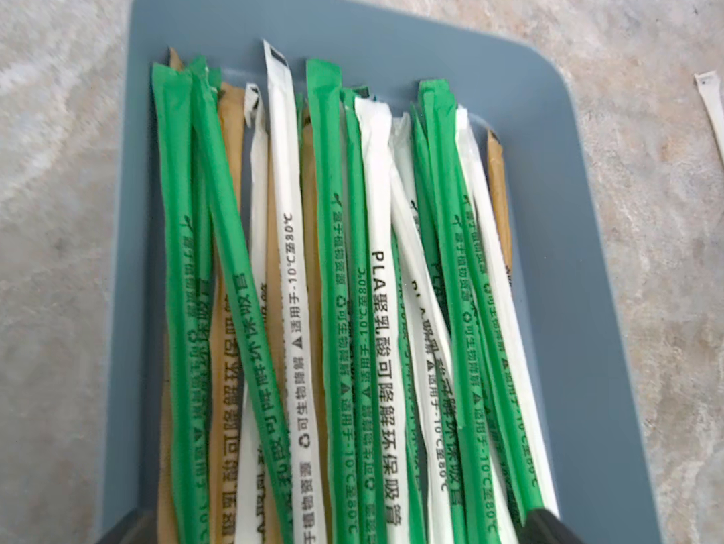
Q: Gripper needs to face the mid-worktop box at pixel (585,214). What's the shift across and up/down (inches)? Round it. Use a full sentence.
A: You point straight at the mid-worktop box at pixel (585,214) after moving 4 in to the right and 1 in up.
Q: How far forward is the mid-worktop box at pixel (585,214), measured from the fingertips along where the gripper points (inches)? Round it. Use a full sentence.
A: The approach depth from the fingertips to the mid-worktop box at pixel (585,214) is about 5 in.
